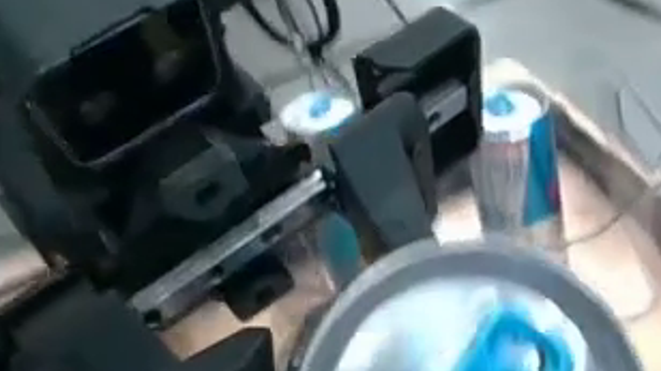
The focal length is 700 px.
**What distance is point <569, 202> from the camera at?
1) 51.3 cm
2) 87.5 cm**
1)

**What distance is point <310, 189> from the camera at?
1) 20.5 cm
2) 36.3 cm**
1)

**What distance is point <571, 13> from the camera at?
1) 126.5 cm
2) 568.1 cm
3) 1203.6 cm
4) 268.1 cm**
4)

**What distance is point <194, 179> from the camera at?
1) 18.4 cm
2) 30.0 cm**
1)

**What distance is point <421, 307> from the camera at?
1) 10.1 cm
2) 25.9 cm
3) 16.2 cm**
1)

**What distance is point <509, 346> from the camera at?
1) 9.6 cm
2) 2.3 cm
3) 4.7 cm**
1)

